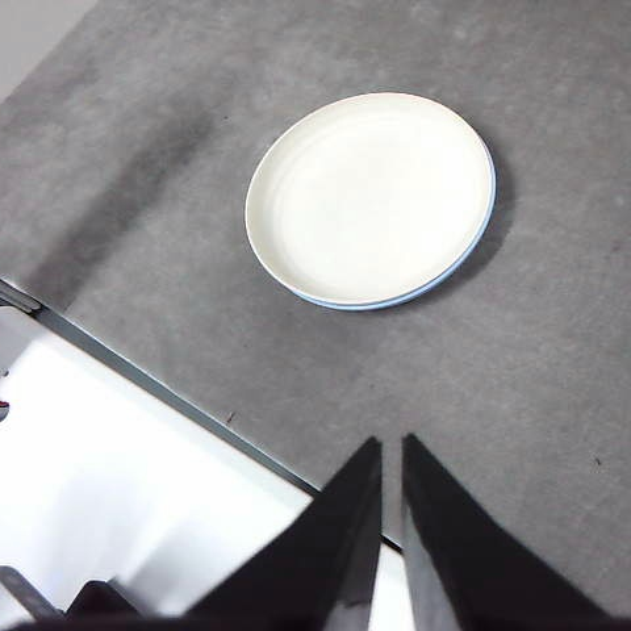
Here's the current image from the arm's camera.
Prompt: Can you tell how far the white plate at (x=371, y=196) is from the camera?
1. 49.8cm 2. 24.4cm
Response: 1. 49.8cm

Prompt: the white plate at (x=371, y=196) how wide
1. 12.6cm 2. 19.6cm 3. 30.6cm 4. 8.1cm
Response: 2. 19.6cm

